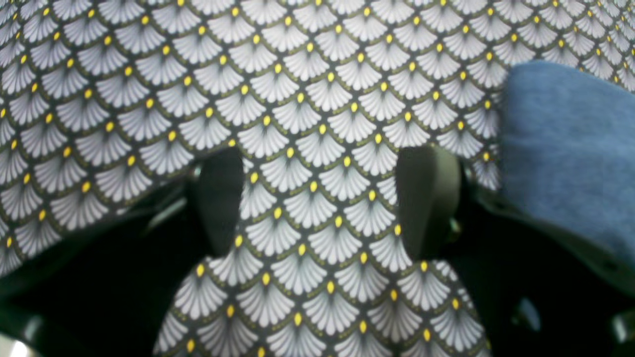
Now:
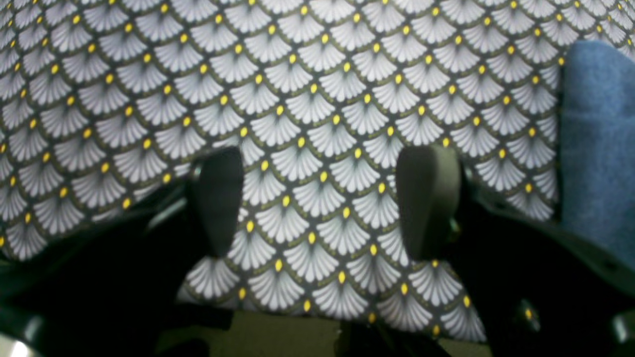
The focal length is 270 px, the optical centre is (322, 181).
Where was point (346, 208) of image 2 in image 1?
[338, 217]
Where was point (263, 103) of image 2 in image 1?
[249, 114]
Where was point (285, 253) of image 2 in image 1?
[272, 266]
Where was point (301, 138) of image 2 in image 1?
[290, 148]
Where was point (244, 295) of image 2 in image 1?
[232, 312]
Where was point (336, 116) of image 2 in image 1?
[322, 126]
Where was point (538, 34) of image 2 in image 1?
[515, 39]
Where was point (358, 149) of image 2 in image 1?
[347, 158]
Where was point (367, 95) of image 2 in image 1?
[354, 103]
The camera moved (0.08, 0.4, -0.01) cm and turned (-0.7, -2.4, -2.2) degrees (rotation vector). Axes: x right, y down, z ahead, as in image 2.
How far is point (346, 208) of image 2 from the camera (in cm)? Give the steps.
Match in image 1: (338, 217)
Lens distortion: small
With the camera's turn undone = (338, 217) rotated by (0.7, 2.4, 2.2) degrees = (348, 215)
Shift in y = 215 − 208 = 7 px, too small to triangulate
Estimated depth ≈ 17.4 cm
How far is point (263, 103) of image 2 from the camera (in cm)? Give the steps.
Match in image 1: (249, 114)
Lens distortion: small
With the camera's turn undone = (249, 114) rotated by (0.7, 2.4, 2.2) degrees = (263, 109)
Shift in y = 109 − 103 = 6 px, too small to triangulate
Estimated depth ≈ 18.5 cm
